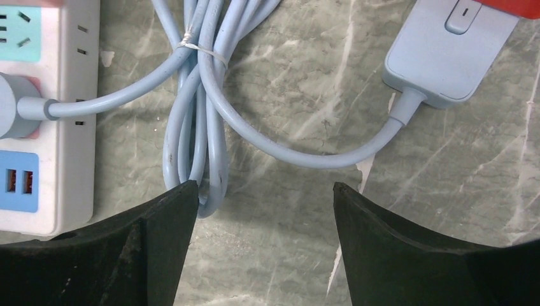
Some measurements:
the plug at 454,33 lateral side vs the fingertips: Right
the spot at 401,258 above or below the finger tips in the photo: Below
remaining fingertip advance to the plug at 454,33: 5 cm
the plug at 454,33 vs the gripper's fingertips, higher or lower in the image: Higher
